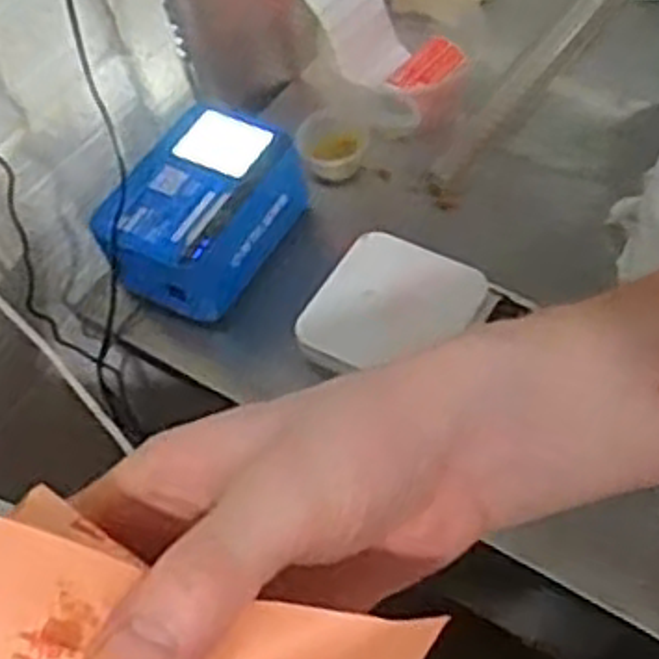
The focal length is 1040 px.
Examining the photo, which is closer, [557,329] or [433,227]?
[557,329]

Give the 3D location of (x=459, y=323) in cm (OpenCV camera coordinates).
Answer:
(11.2, -0.5, 89.4)

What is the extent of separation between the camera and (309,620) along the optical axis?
26.4cm

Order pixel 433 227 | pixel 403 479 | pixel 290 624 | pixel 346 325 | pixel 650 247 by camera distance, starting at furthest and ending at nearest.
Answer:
pixel 433 227 → pixel 346 325 → pixel 650 247 → pixel 403 479 → pixel 290 624

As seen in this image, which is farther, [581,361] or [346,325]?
[346,325]

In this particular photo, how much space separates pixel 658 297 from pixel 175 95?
27.39 inches

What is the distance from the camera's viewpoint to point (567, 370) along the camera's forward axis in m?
0.339

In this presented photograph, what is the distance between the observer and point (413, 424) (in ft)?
1.005

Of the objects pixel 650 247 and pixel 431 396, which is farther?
pixel 650 247

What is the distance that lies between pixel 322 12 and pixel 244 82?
10.7cm

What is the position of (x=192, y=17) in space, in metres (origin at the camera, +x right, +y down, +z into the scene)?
(-0.129, -0.292, 0.965)

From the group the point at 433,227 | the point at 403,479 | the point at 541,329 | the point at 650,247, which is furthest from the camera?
the point at 433,227

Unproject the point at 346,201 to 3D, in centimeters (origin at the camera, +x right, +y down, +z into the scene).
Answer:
(1.7, -12.9, 104.0)

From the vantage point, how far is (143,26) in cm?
92.5

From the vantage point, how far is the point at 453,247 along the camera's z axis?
3.326ft

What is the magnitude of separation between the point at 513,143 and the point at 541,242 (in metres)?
0.102

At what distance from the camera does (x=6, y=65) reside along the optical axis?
2.767 ft

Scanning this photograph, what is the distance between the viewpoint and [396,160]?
40.44 inches

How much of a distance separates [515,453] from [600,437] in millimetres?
38

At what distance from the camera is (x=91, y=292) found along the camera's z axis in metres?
1.062

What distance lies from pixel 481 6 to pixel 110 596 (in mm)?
959

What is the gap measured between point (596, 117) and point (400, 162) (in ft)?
0.667

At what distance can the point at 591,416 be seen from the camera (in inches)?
13.49
